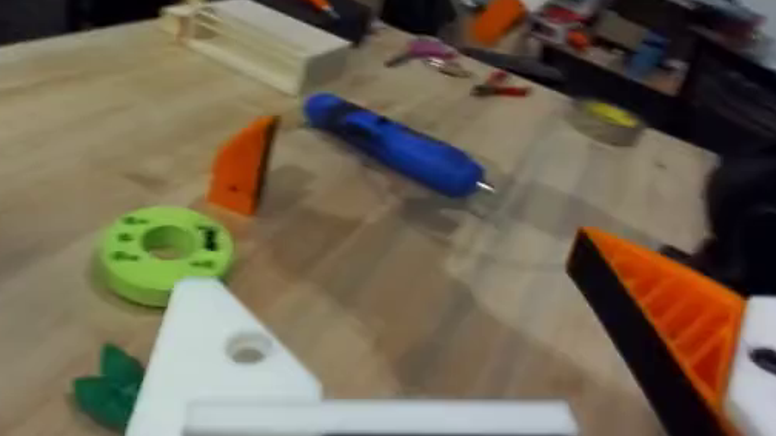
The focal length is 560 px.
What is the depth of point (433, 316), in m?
0.410
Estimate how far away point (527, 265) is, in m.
0.489
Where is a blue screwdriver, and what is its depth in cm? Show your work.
Position in the image: (391, 147)
Endpoints: (303, 106), (490, 189)
Size in the image = √((490 − 303)² + (189 − 106)²) = 205 px
True size ≈ 21.4 cm
Depth = focal length × true size ÷ size in the image = 560 × 21.4 ÷ 205 = 58.5 cm
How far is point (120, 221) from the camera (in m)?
0.390
